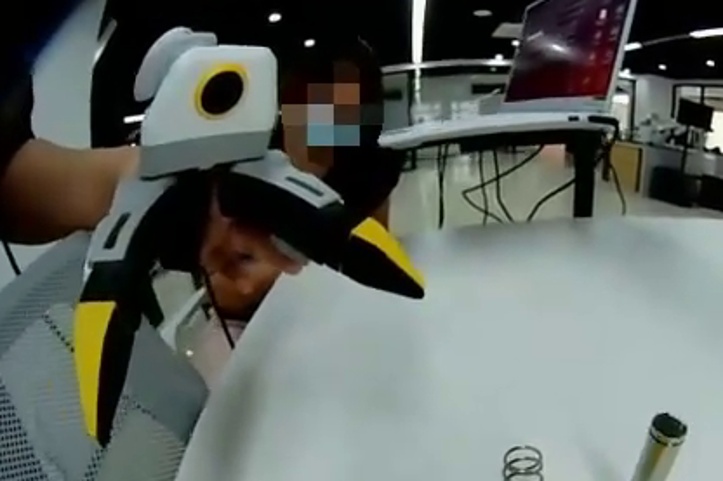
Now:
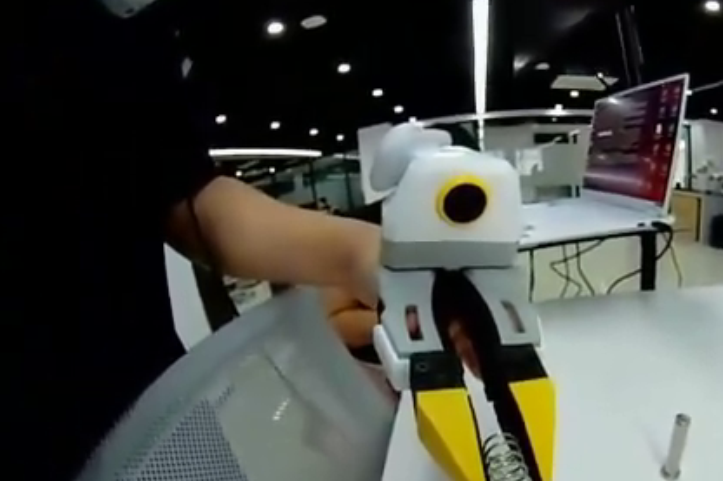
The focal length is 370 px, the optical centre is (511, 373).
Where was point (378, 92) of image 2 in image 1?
[310, 43]
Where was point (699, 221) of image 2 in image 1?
[639, 171]
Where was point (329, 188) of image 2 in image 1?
hidden
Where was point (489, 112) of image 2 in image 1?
[426, 61]
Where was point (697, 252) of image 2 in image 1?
[637, 201]
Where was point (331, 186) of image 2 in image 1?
hidden
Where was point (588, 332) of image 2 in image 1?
[494, 262]
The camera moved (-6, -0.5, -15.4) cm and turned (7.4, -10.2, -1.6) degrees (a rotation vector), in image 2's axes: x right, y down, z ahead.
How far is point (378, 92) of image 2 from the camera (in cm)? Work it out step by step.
Match in image 1: (310, 43)
Lens distortion: too large to triangulate
Depth ≈ 386.3 cm
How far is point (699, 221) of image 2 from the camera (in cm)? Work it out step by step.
Match in image 1: (639, 171)
Lens distortion: too large to triangulate
Depth ≈ 416.2 cm
